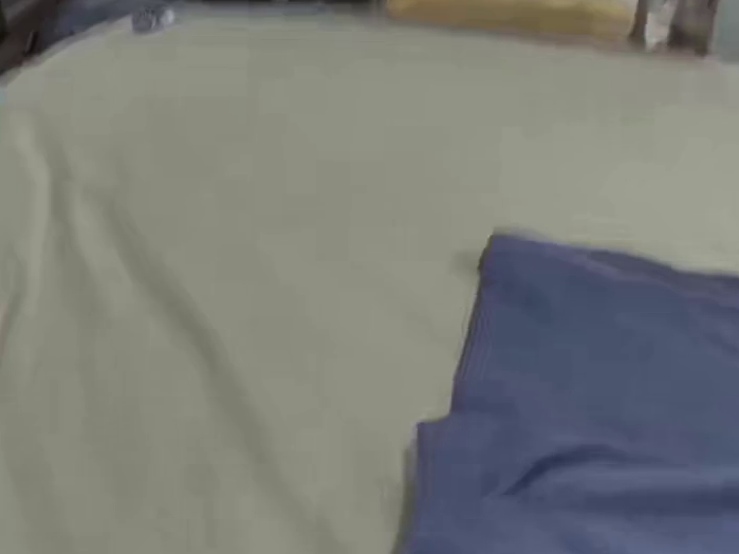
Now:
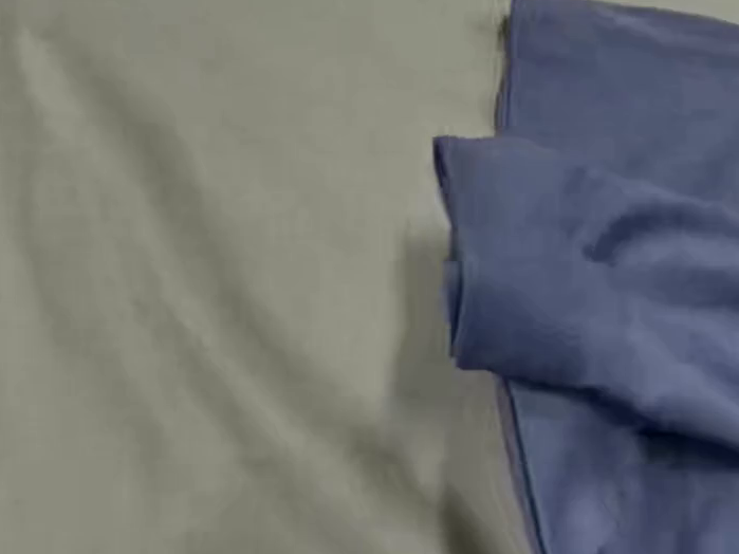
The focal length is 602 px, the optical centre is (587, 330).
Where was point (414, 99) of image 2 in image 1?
[404, 327]
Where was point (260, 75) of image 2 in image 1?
[284, 288]
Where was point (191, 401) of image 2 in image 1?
[229, 551]
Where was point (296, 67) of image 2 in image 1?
[313, 284]
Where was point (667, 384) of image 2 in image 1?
out of view
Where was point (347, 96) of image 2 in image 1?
[354, 319]
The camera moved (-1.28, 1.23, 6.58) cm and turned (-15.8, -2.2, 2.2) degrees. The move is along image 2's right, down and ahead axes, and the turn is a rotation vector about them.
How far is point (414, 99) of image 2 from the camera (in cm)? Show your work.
Match in image 1: (404, 327)
Lens distortion: too large to triangulate
Depth: about 21.7 cm
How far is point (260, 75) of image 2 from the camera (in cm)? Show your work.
Match in image 1: (284, 288)
Lens distortion: too large to triangulate
Depth: about 21.9 cm
